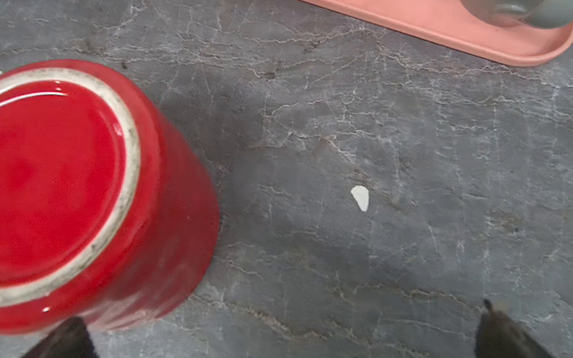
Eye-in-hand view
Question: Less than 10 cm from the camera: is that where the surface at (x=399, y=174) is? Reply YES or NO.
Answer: NO

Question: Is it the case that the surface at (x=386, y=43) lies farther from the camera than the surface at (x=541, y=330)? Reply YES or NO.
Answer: YES

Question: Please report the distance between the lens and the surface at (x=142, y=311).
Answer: 15.7 cm or so.

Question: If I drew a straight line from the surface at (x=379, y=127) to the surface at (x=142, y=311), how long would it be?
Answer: It's about 14.1 cm.

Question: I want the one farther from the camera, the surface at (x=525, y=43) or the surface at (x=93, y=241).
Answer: The surface at (x=525, y=43), I'd say.

